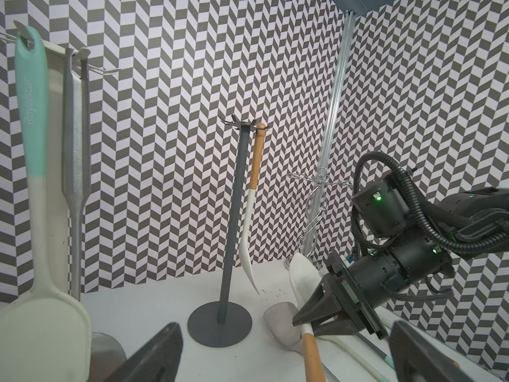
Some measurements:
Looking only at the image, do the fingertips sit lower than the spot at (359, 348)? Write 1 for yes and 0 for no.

0

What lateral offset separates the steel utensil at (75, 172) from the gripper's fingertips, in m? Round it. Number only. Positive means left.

0.20

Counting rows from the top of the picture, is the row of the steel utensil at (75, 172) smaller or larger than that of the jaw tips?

smaller

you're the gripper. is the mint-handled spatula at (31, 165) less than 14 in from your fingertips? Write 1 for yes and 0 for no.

1

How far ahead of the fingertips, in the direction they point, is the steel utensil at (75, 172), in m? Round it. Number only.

0.14

